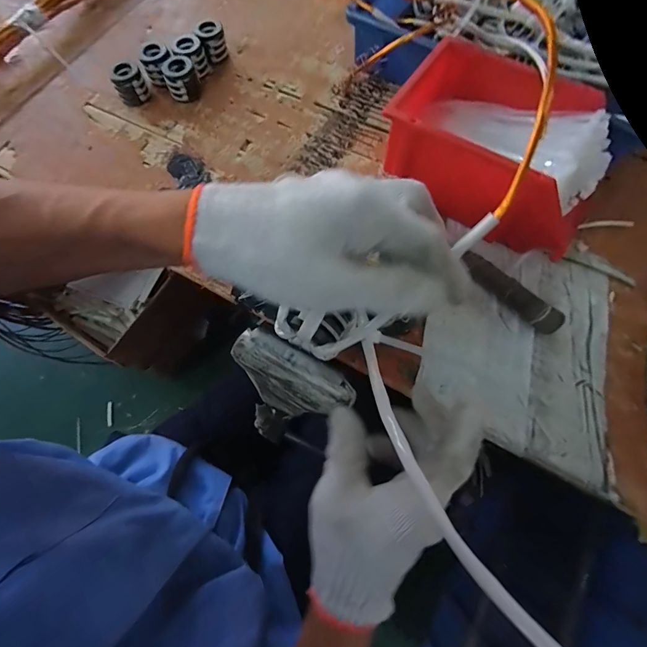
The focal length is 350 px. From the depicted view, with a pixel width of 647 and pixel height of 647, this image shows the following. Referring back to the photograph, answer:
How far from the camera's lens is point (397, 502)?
231 millimetres

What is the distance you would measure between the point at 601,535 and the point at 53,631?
2.529ft

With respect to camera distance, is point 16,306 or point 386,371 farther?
point 16,306

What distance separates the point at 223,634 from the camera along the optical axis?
29.7 centimetres

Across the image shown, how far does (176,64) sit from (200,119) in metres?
0.08

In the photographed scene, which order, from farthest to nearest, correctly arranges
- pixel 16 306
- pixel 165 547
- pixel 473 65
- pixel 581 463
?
pixel 16 306 > pixel 473 65 > pixel 581 463 > pixel 165 547

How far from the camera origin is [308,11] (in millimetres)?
654

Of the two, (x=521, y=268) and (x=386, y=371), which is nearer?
(x=386, y=371)

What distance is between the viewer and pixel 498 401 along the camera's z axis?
1.281ft

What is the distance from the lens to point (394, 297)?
191 millimetres

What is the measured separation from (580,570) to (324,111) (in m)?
0.86

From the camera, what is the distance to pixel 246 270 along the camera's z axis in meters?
0.18

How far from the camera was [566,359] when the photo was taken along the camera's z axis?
1.354 feet

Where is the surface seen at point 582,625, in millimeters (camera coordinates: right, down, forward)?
(392, 461, 556)

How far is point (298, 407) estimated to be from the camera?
0.930ft

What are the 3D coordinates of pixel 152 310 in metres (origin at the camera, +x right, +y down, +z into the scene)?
(-0.455, -0.034, 0.906)

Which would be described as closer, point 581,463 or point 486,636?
point 581,463

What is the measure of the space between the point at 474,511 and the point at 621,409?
85.6 cm

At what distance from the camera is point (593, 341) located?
0.42 meters

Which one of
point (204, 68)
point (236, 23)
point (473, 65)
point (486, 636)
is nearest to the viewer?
point (473, 65)

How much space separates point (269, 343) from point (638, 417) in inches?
16.15

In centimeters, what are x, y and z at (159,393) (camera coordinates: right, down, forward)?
(-58.7, 24.9, 122.5)

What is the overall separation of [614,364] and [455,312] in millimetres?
185
